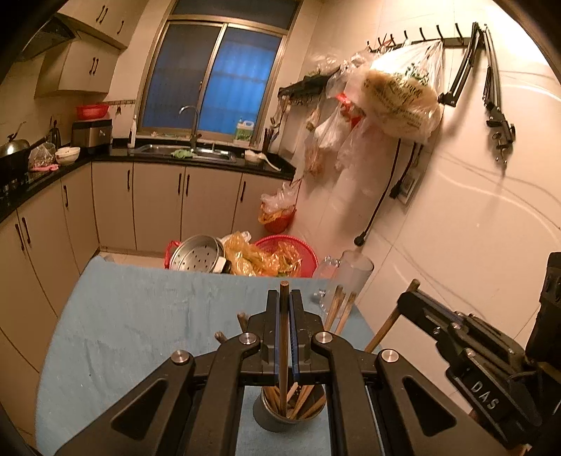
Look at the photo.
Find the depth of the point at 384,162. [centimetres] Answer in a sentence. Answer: From the lens, the point at 384,162 is about 57.0 cm away.
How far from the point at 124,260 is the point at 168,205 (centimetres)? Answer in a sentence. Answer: A string stretched from the point at 168,205 to the point at 124,260 would measure 57.8 cm.
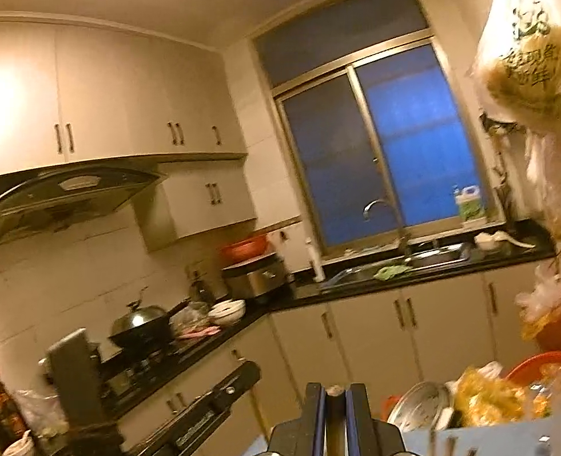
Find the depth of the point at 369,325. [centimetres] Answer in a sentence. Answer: From the lens, the point at 369,325 is about 152.8 cm away.
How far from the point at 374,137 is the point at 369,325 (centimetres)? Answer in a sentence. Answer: A string stretched from the point at 369,325 to the point at 374,137 would measure 112.9 cm.
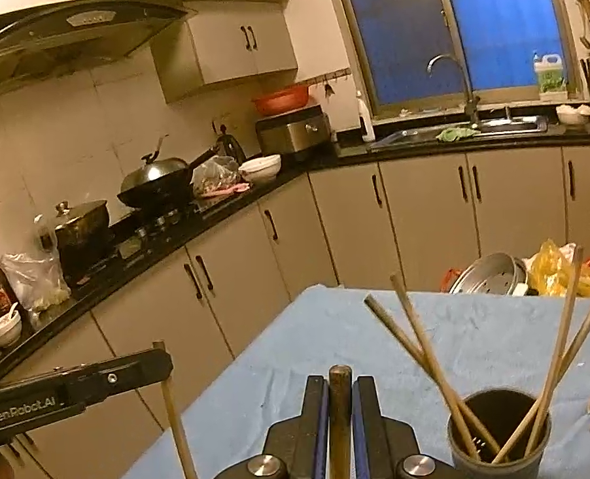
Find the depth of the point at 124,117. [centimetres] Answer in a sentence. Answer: From the lens, the point at 124,117 is about 164.8 cm away.
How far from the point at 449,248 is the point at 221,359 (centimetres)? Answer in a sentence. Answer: A string stretched from the point at 221,359 to the point at 449,248 would measure 100.0 cm.
